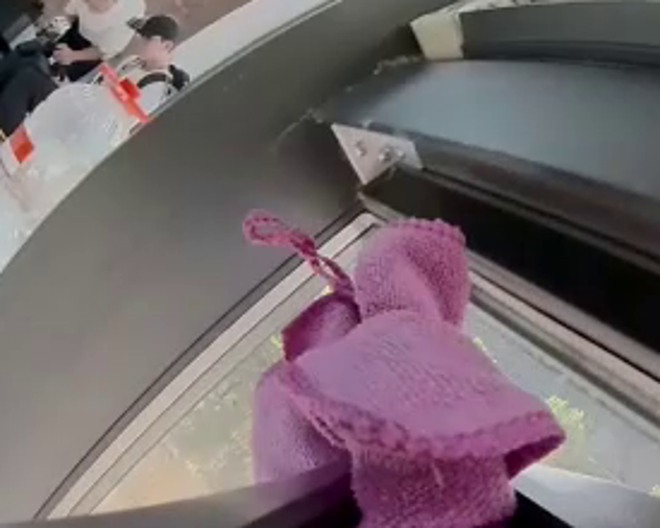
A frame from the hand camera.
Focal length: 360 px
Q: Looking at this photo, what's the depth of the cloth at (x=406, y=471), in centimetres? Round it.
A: 6 centimetres
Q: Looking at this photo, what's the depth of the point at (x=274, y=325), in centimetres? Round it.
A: 23 centimetres
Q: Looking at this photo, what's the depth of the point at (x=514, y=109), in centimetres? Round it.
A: 10 centimetres
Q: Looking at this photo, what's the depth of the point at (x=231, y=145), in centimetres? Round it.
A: 19 centimetres
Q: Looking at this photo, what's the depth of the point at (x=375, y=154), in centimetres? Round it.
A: 21 centimetres
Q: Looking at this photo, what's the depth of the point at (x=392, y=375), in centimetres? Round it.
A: 7 centimetres
